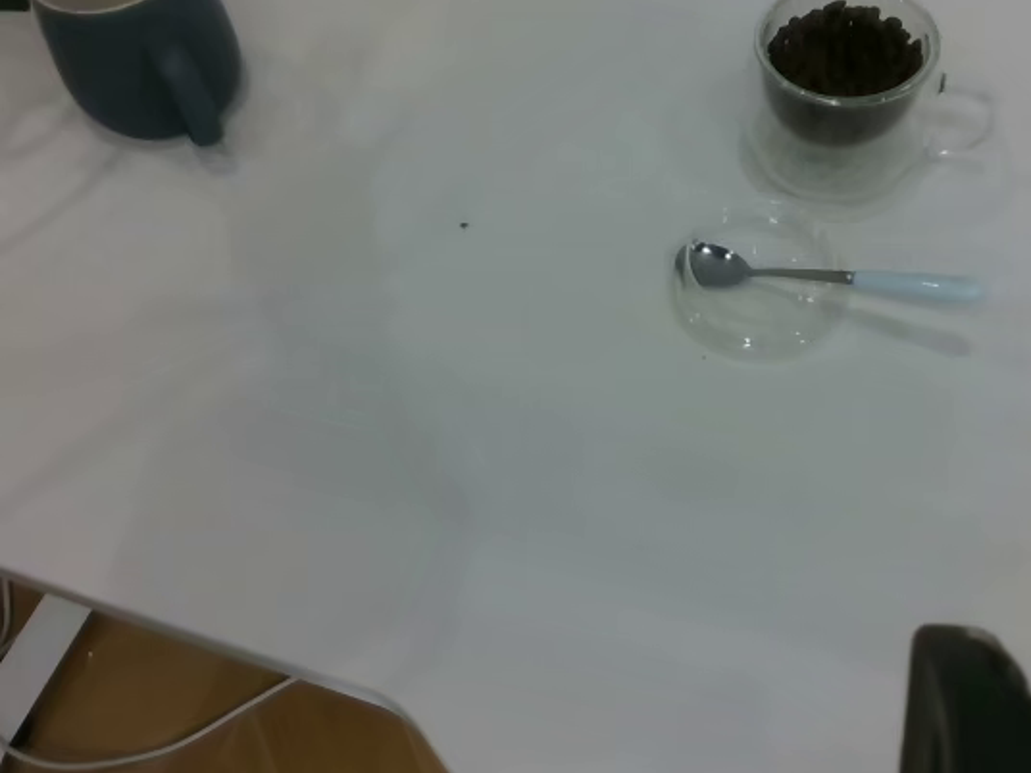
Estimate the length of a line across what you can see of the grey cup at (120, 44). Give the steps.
True size ≈ 9.0 cm
Opposite edges: (58, 72), (220, 2)
Apparent size = sqrt((220 - 58)^2 + (72 - 2)^2) = 176 px
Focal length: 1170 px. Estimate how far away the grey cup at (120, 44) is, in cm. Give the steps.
Distance from the camera = focal length * true size / apparent size = 1170 * 9.0 / 176 = 59.8 cm
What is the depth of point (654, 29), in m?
0.669
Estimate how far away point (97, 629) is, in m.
1.401
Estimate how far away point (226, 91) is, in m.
0.641
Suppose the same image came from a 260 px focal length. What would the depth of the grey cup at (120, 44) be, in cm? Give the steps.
Distance from the camera = focal length * true size / apparent size = 260 * 9.0 / 176 = 13.3 cm
